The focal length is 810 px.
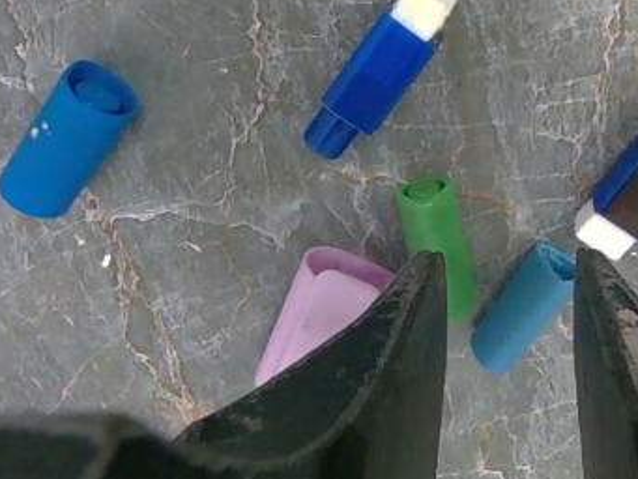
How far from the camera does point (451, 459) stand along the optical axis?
0.690ft

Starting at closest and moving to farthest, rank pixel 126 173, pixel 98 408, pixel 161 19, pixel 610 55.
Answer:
pixel 610 55, pixel 161 19, pixel 126 173, pixel 98 408

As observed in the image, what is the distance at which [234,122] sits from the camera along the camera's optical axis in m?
0.178

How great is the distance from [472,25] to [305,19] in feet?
0.108

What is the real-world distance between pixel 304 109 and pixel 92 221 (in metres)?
0.058

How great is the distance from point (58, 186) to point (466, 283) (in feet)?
0.283

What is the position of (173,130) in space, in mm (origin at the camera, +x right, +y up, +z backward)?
(-30, 24, -182)

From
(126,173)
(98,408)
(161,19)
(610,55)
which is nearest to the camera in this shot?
(610,55)

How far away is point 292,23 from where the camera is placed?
0.164m

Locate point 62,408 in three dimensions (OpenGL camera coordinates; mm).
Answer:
(-62, -42, -231)

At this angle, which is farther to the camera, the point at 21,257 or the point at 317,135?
the point at 21,257

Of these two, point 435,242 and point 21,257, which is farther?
point 21,257

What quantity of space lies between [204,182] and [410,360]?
10.0 centimetres

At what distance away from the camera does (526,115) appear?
0.160 meters

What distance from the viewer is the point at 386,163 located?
0.173m

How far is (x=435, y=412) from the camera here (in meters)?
0.120

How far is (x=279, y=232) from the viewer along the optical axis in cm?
18.9

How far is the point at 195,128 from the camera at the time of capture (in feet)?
0.593

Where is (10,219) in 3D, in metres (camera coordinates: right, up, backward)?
(-0.067, 0.005, -0.204)

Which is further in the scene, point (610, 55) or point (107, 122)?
point (107, 122)

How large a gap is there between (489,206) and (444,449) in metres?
0.071

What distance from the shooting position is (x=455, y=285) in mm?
178

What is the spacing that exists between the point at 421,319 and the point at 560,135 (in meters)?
0.068
